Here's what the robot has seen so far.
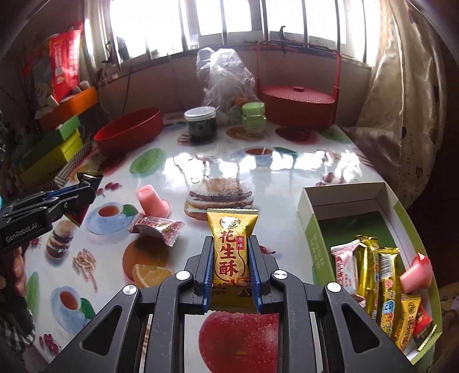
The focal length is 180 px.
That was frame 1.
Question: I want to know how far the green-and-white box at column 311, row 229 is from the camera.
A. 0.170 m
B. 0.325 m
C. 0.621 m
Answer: A

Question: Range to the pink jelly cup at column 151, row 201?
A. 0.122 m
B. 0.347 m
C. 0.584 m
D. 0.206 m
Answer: D

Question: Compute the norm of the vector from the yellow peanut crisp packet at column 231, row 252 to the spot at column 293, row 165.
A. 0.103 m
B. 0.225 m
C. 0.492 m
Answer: B

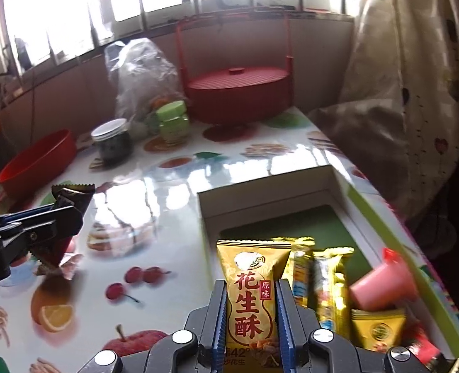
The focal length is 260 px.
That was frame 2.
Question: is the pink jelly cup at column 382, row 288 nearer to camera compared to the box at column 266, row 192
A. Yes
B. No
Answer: A

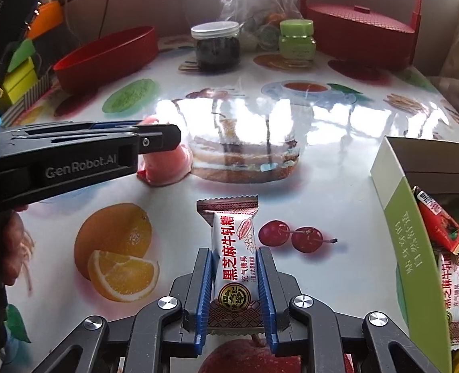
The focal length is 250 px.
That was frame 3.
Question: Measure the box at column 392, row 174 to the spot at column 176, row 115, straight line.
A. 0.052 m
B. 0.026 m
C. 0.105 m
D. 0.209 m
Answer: D

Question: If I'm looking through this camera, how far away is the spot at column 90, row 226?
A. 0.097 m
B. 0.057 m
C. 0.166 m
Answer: C

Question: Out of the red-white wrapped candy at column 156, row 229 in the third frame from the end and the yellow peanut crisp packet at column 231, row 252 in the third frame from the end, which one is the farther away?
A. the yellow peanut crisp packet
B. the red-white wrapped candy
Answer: B

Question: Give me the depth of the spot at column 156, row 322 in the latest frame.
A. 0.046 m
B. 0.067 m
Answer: B

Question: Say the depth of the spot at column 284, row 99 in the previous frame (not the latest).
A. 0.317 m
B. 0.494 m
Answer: B

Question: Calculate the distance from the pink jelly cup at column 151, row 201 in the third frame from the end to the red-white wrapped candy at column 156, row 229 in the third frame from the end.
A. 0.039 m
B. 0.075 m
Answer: A

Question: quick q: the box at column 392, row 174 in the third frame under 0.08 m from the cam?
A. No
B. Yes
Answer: A

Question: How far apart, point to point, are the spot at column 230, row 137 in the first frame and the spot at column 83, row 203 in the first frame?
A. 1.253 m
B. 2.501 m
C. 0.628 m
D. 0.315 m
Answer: D

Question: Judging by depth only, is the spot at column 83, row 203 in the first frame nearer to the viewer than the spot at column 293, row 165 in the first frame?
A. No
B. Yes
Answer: B

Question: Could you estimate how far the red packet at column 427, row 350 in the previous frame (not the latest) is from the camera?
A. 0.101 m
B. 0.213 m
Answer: A

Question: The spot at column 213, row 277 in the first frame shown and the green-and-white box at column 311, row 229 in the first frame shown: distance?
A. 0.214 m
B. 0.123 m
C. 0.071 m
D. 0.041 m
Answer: B

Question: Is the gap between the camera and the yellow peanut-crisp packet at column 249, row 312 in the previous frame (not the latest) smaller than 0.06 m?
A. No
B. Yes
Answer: A

